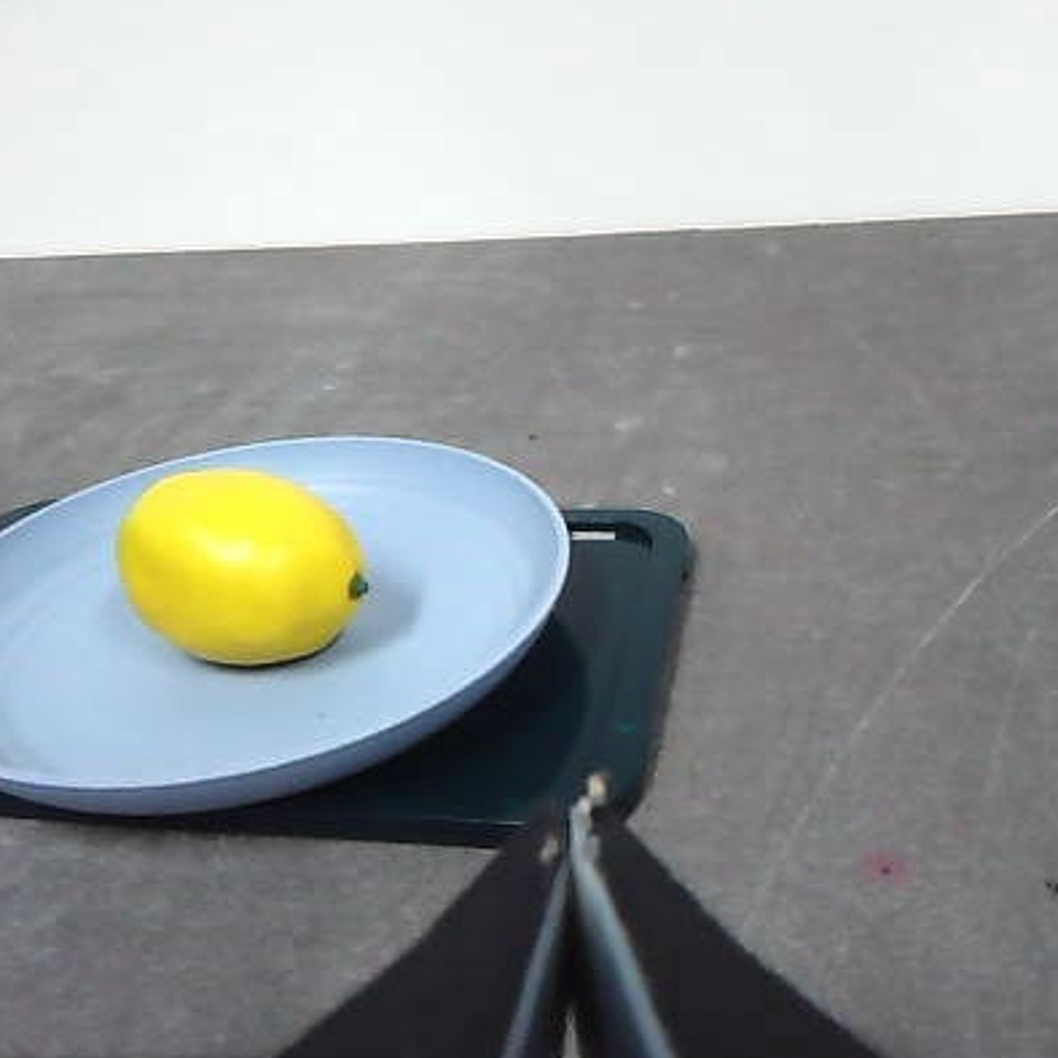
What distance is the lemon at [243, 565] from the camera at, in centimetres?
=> That's 33.7 centimetres.
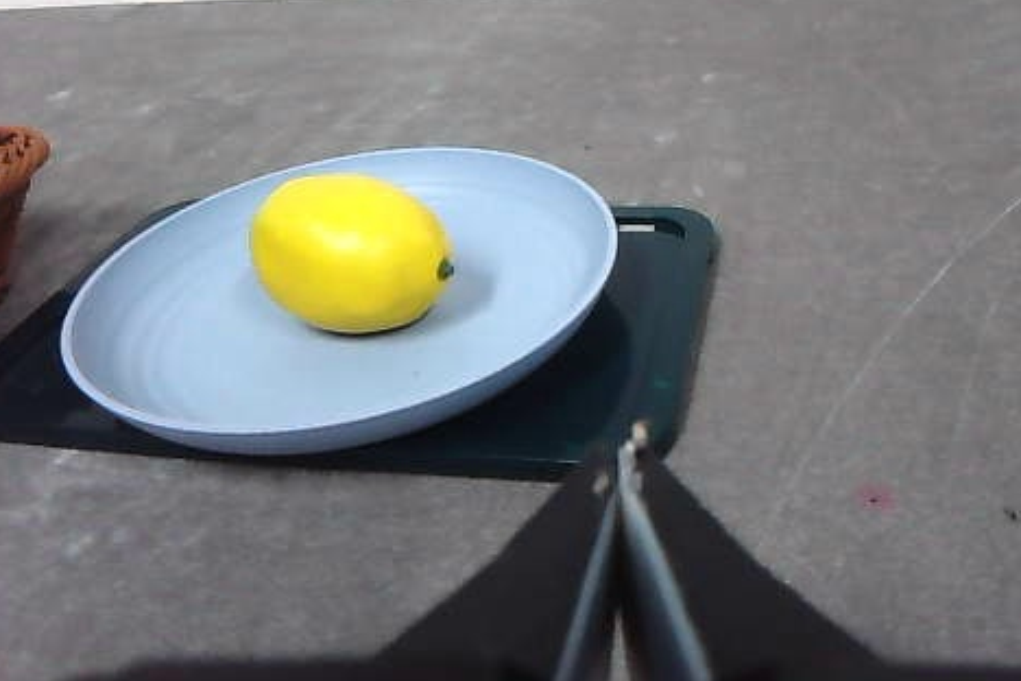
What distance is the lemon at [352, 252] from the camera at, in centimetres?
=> That's 33.6 centimetres.
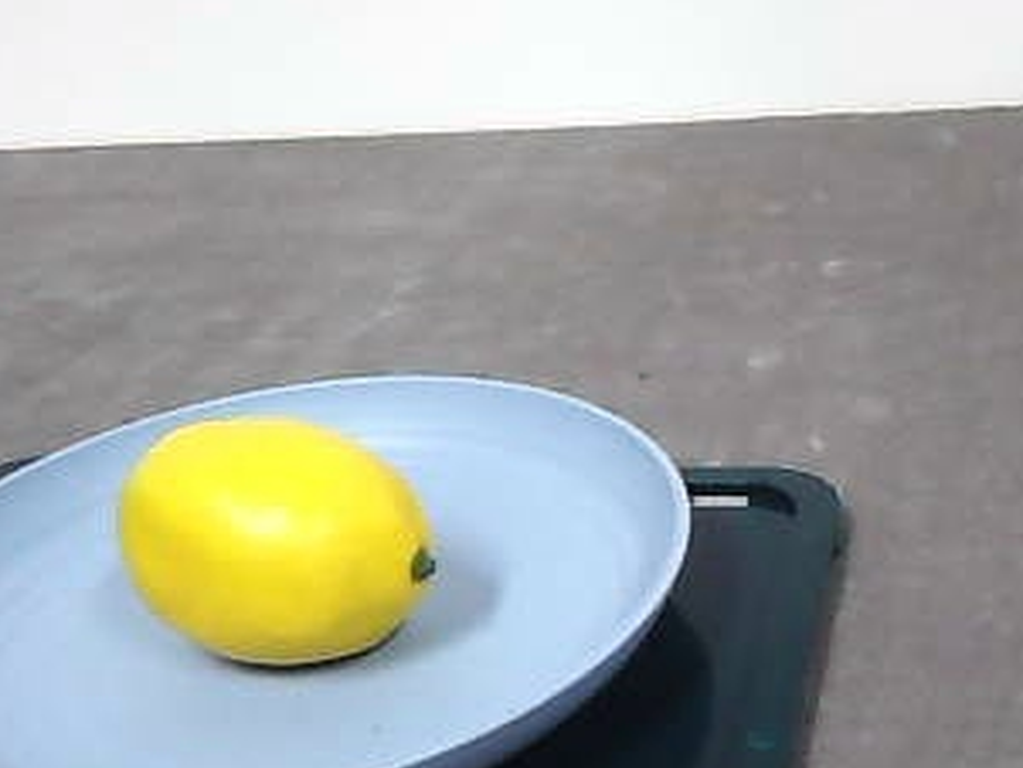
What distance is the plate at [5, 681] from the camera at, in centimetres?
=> That's 37.0 centimetres.
